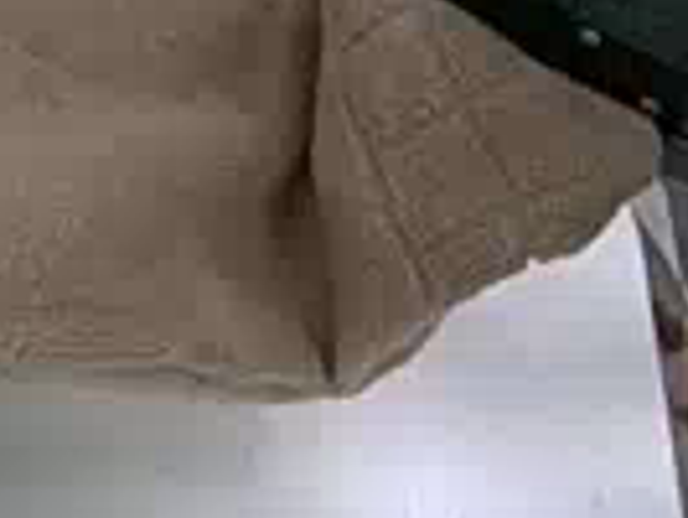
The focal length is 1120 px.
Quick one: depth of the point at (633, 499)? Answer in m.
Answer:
0.729 m
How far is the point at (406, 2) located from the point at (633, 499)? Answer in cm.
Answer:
49.6 cm
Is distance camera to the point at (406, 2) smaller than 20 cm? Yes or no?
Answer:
no
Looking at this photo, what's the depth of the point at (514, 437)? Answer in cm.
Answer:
57.9 cm
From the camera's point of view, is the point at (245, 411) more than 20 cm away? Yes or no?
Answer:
yes
